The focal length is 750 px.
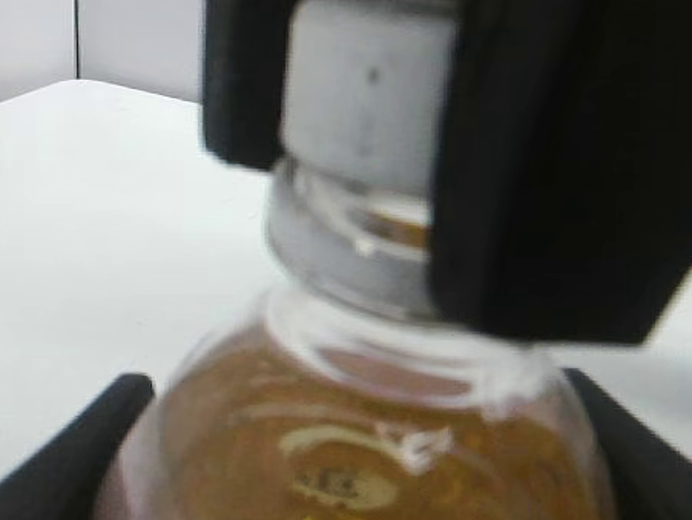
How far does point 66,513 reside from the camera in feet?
0.28

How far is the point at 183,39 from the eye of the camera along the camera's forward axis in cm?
67.5

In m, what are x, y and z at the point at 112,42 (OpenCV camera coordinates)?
(-0.220, -0.205, 0.697)

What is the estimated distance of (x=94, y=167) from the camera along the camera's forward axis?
532 millimetres

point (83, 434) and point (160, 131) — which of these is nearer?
point (83, 434)

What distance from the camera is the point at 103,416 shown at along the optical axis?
0.10 metres

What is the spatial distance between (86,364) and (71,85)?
1.342 ft

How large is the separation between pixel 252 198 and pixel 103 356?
195mm

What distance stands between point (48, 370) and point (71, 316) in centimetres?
4.3

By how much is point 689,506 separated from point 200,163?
1.679 feet

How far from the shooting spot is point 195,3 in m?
0.66

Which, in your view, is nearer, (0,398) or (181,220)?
(0,398)

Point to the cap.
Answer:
(372, 94)

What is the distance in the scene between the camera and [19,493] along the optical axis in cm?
8.6

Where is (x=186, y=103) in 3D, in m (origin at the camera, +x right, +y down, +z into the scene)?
(-0.145, -0.142, 0.677)

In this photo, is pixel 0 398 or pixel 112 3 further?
pixel 112 3

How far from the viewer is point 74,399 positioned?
1.079 ft

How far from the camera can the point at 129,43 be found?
27.25 inches
